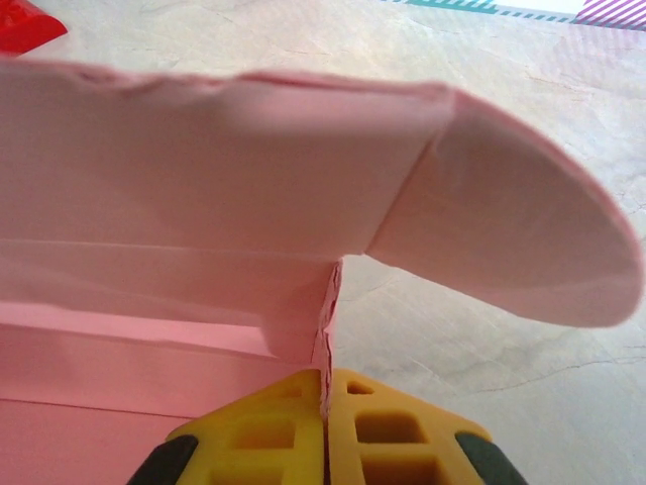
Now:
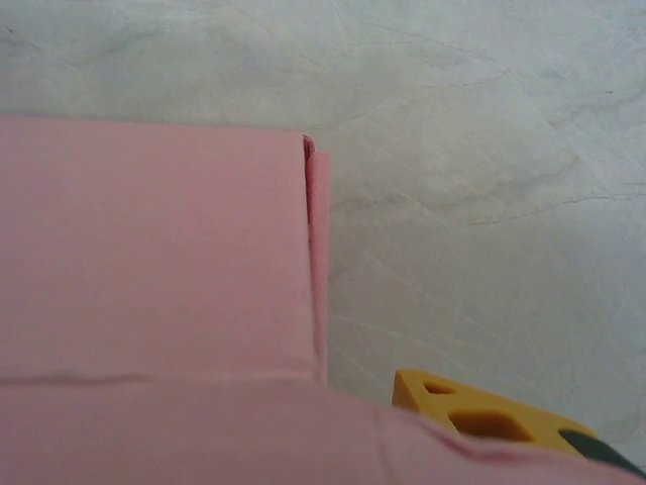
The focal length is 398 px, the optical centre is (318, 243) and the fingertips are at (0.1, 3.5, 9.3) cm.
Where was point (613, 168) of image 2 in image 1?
[613, 331]
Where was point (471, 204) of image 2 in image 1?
[479, 371]
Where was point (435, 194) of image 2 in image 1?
[446, 361]
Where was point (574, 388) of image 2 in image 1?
out of view
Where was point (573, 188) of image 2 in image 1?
[576, 352]
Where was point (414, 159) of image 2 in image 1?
[426, 327]
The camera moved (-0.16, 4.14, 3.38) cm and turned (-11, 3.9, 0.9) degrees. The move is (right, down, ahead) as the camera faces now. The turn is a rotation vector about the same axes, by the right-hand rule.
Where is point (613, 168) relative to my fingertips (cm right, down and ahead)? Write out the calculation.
Match in image 1: (613, 331)
Lens distortion: small
Without the rotation = (613, 331) rotated by (11, -3.9, -0.9) degrees = (568, 247)
Parallax in y = 247 - 168 = 79 px
Pixels from centre = 247 - 243 = 4 px
Depth = (focal length * move down - pixels from centre * move ahead) / parallax = (398 * 4.14 - 4 * 3.38) / 79 = (1647.72 - 13.52) / 79 = 1634.2 / 79 = 20.7 cm
Right of the camera ~ 15.5 cm
Down from the camera ~ -4.0 cm
From the fingertips = (right, down, depth) - fingertips = (15.5, -4.0, 20.7) - (0.1, 3.5, 9.3) = (15.4, -7.5, 11.4) cm
Between the fingers? no
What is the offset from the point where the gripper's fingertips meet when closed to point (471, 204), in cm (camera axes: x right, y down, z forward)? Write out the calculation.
Match in image 1: (479, 371)
Lens distortion: small
Without the rotation = (479, 371) rotated by (11, -3.9, -0.9) degrees = (444, 286)
Parallax in y = 286 - 204 = 82 px
Pixels from centre = 286 - 243 = 43 px
Depth = (focal length * move down - pixels from centre * move ahead) / parallax = (398 * 4.14 - 43 * 3.38) / 82 = (1647.72 - 145.34) / 82 = 1502.38 / 82 = 18.3 cm
Right of the camera = (x - centre x) * depth / focal length = (471 - 318) * 18.3 / 398 = 7.0 cm
Down from the camera = (y - centre y) * depth / focal length = (204 - 243) * 18.3 / 398 = -1.8 cm
From the fingertips = (right, down, depth) - fingertips = (7.0, -1.8, 18.3) - (0.1, 3.5, 9.3) = (6.9, -5.3, 9.0) cm
Between the fingers? no
